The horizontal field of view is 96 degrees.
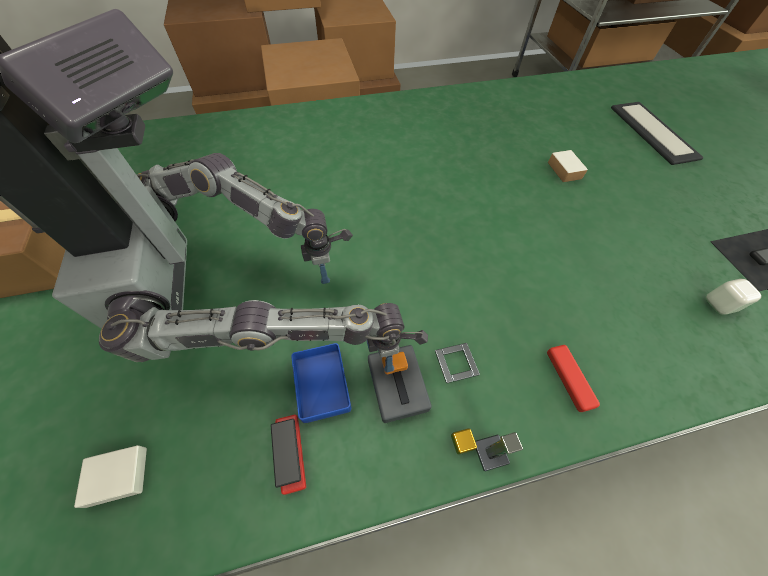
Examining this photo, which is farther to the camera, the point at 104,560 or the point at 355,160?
the point at 355,160

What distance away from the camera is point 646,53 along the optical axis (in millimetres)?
2915

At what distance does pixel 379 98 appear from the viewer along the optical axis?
1.710 metres

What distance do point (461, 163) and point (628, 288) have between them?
78.1 centimetres

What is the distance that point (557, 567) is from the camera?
1.412 metres

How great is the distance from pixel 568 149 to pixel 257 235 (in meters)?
1.367

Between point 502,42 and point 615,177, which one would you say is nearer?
point 615,177

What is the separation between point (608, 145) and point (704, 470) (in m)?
1.576

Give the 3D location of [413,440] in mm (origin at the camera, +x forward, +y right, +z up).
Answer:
(871, 75, -385)

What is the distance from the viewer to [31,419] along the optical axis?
2.879 feet

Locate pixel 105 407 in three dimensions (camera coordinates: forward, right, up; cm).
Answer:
(89.7, -72.5, -31.1)

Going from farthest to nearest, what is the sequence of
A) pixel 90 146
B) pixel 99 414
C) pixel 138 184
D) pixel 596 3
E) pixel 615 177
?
pixel 596 3 > pixel 615 177 > pixel 99 414 > pixel 138 184 > pixel 90 146

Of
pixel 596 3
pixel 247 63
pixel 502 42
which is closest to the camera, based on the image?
pixel 247 63

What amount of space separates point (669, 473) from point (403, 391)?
1587mm

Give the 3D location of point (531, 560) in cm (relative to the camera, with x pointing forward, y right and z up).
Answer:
(142.2, 60.8, -112.4)

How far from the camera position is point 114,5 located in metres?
2.723

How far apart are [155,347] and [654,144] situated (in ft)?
6.583

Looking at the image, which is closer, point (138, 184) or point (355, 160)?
point (138, 184)

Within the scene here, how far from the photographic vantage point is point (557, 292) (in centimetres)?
111.9

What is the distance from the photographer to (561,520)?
1499mm

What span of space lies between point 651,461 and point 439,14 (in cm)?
393.4

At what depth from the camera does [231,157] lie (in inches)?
56.87

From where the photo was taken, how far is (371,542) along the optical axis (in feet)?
4.733
